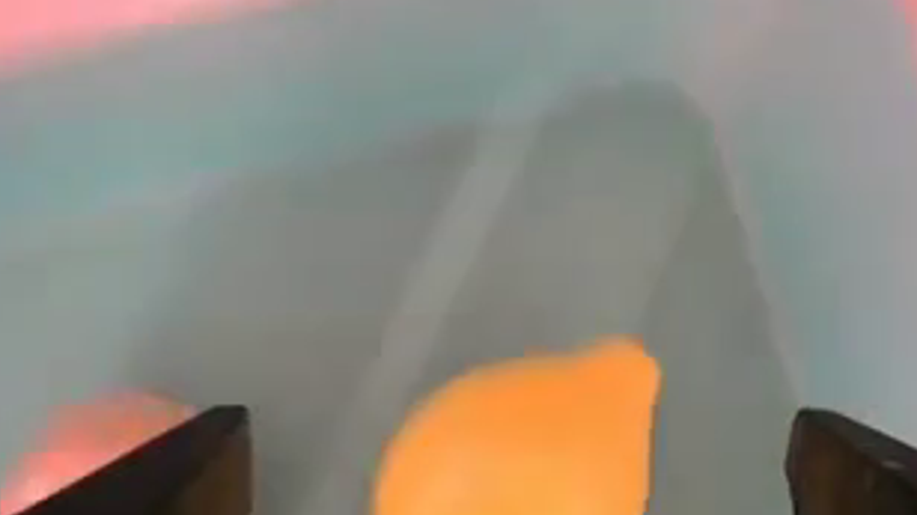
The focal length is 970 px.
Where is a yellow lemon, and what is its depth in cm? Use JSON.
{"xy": [513, 492], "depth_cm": 14.6}
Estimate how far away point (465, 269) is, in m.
0.192
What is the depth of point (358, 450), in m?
0.189
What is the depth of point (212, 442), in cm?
9.2
